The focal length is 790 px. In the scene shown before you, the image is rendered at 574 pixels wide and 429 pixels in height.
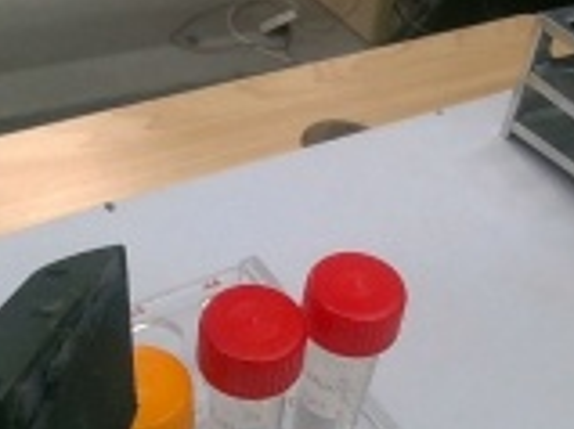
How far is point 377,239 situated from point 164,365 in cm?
23.1

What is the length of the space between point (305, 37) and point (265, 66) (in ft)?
0.632

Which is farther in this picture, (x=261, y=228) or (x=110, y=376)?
(x=261, y=228)

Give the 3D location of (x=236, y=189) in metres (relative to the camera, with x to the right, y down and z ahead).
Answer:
(-0.024, -0.012, 0.385)

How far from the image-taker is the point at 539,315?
0.339m

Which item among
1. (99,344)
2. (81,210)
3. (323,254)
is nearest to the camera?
(99,344)

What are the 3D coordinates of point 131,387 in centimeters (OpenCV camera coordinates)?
(-2.0, 2.2, 10.0)

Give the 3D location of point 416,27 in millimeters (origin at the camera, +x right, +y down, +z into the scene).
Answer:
(254, -362, 1562)

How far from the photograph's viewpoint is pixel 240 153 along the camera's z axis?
0.445m

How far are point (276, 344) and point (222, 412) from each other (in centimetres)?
2.2

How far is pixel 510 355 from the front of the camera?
31.9 cm

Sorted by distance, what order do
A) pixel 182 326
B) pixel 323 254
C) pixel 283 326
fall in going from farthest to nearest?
pixel 323 254, pixel 182 326, pixel 283 326

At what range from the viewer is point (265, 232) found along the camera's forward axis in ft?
1.190

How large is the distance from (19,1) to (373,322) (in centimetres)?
203.6

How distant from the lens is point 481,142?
1.438ft

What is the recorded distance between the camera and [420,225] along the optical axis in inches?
14.91

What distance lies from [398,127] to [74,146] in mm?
178

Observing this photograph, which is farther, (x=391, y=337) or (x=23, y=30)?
(x=23, y=30)

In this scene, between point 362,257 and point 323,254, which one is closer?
point 362,257

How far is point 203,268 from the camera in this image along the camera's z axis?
341mm

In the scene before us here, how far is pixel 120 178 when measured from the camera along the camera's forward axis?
417 millimetres

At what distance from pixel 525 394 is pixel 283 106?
0.809 ft

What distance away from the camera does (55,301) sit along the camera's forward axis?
85 mm
